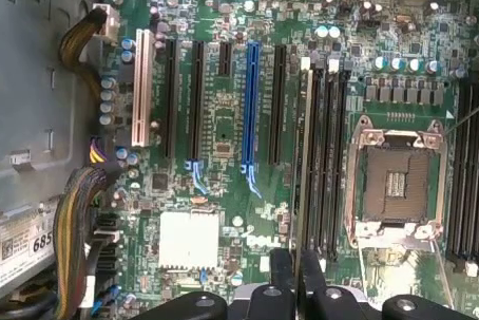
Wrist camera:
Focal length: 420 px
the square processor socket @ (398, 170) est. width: 4.8 cm
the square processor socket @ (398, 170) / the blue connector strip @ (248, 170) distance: 11.6 cm
